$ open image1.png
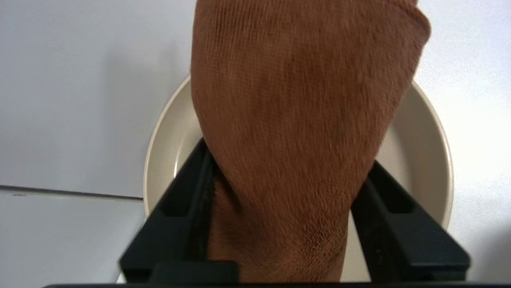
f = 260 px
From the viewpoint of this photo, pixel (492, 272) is 157 mm away.
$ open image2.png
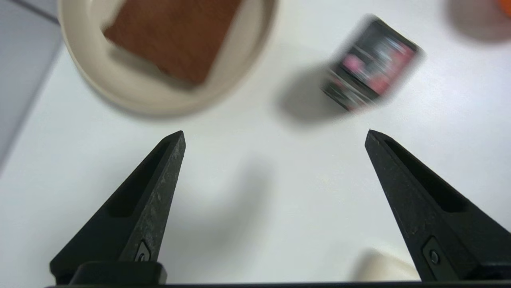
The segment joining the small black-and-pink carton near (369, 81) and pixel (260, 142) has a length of 119 mm.
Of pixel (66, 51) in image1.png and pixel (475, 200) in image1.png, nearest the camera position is pixel (475, 200) in image1.png.
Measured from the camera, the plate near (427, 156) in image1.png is 170 mm away.
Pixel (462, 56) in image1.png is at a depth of 192 mm.
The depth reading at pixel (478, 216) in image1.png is 165 mm.
